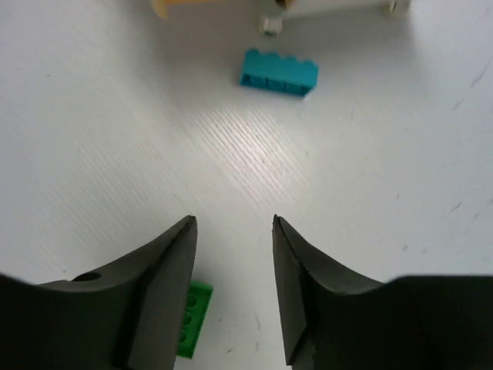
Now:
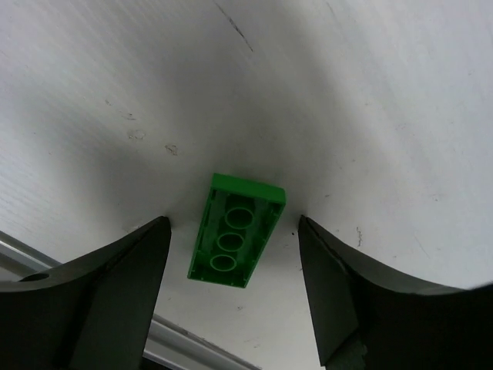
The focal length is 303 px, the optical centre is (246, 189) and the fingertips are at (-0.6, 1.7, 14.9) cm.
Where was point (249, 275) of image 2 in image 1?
[195, 345]
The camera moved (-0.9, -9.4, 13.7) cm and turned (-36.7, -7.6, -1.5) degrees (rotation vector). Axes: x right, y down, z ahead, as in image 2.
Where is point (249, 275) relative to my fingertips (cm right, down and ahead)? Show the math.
Match in image 1: (195, 345)
Lens distortion: small
Corrected for the turn = (195, 345) rotated by (36.7, 7.6, 1.5) degrees = (239, 137)
Disparity in y = 137 - 275 = -138 px
Pixels from centre = 137 - 189 = -52 px
Depth = (focal length * move down - pixels from centre * move ahead) / disparity = (303 * (-9.4) - (-52) * 13.7) / (-138) = (-2848.2 - (-712.4)) / (-138) = -2135.8 / (-138) = 15.5 cm
Right of the camera = (x - centre x) * depth / focal length = (249 - 246) * 15.5 / 303 = 0.2 cm
Down from the camera = (y - centre y) * depth / focal length = (275 - 189) * 15.5 / 303 = 4.4 cm
Offset = (right, down, depth) - fingertips = (0.2, 4.4, 15.5) - (-0.6, 1.7, 14.9) = (0.8, 2.7, 0.6) cm
If I closed now, would that point be between the fingertips? no
